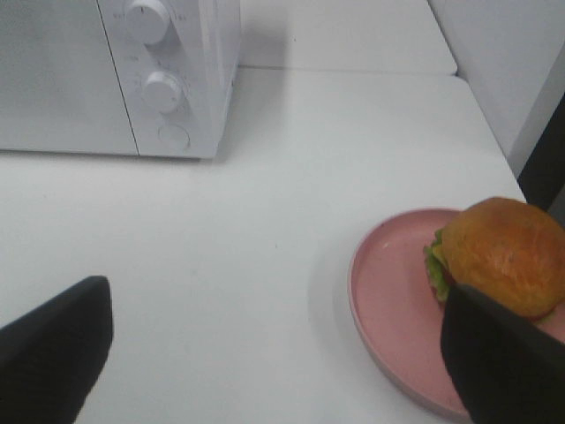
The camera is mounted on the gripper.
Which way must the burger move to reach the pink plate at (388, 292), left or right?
left

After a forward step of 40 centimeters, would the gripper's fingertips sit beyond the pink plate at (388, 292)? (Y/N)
Y

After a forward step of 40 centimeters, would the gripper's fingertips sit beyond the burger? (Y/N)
Y

